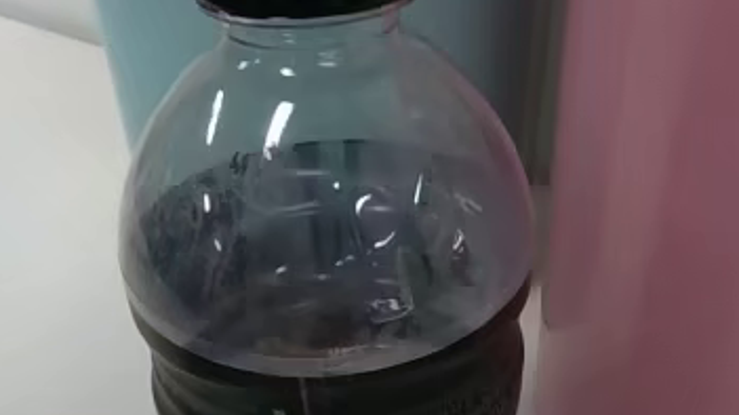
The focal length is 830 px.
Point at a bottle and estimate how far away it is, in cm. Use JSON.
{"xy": [327, 274], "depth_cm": 11.3}
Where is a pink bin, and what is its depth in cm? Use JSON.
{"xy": [704, 218], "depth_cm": 16.2}
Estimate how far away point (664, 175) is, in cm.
16.7
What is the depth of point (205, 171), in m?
0.118
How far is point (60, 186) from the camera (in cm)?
40.1
